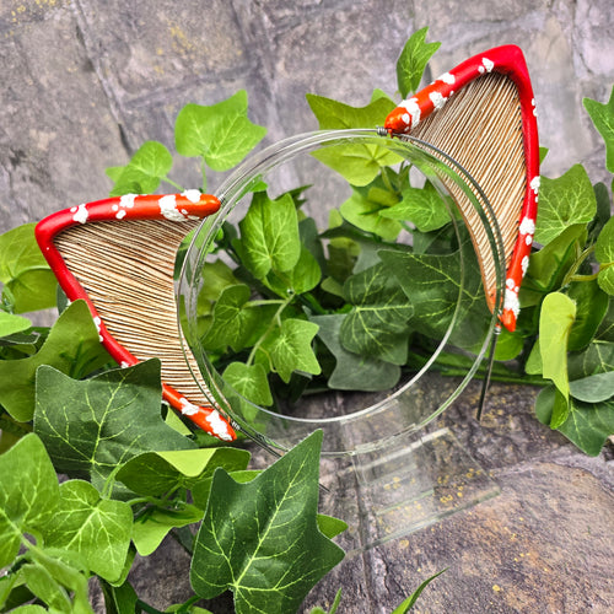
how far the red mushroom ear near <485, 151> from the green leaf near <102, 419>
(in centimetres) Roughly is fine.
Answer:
18 cm
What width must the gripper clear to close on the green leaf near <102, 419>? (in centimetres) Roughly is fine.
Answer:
5 cm
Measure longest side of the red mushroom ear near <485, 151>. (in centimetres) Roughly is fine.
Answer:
10 cm
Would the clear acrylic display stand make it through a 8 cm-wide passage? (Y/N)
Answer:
N
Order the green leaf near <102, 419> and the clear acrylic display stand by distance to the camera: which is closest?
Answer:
the green leaf
